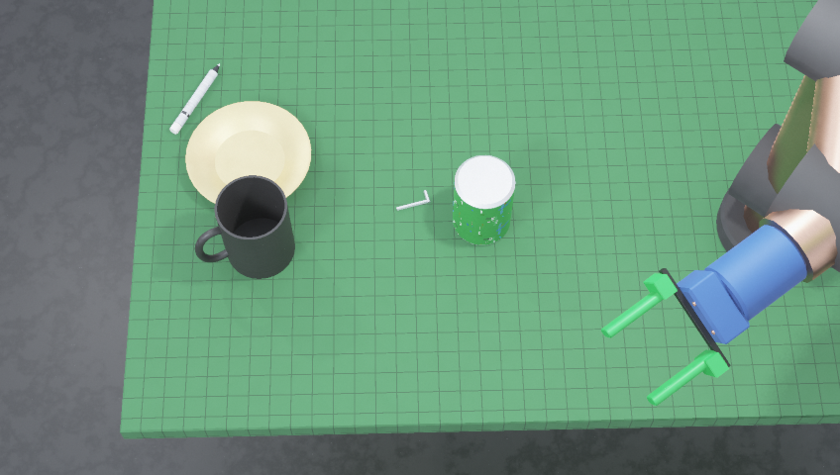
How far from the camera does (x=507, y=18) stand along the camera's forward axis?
6.105 ft

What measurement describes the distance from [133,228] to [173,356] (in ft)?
3.323

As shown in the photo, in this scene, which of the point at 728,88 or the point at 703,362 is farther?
the point at 728,88

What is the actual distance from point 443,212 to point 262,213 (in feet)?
0.757

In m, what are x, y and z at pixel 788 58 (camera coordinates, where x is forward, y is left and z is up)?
(1.336, -0.368, 0.178)

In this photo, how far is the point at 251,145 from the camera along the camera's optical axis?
5.797ft

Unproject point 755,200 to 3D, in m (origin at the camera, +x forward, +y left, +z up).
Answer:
(1.592, -0.398, 0.044)

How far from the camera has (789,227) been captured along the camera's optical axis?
4.273 feet

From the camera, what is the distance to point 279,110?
5.818 feet

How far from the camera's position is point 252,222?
5.635 ft

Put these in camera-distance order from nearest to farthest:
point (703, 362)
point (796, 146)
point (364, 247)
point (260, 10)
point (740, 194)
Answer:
1. point (703, 362)
2. point (796, 146)
3. point (740, 194)
4. point (364, 247)
5. point (260, 10)

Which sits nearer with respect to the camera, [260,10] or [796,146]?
[796,146]

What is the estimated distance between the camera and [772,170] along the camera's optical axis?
1551 mm

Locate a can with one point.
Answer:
[482,199]

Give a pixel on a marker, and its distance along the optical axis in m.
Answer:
(194, 100), 1.789 m

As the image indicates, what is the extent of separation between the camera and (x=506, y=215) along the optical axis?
5.433ft

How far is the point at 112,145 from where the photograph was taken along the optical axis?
268.8 centimetres

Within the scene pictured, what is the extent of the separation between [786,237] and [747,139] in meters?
0.496

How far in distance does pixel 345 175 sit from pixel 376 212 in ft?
0.224
